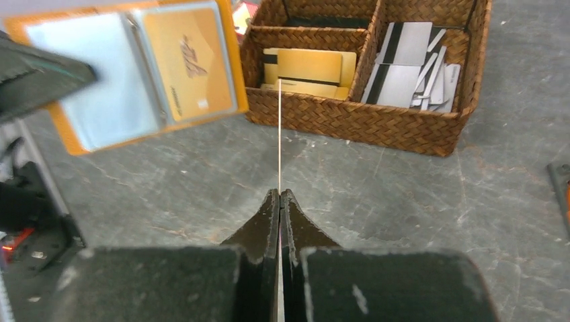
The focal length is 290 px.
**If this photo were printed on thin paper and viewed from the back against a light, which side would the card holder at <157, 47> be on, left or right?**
right

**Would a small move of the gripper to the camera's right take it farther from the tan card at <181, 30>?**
yes

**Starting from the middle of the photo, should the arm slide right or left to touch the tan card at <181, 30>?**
left

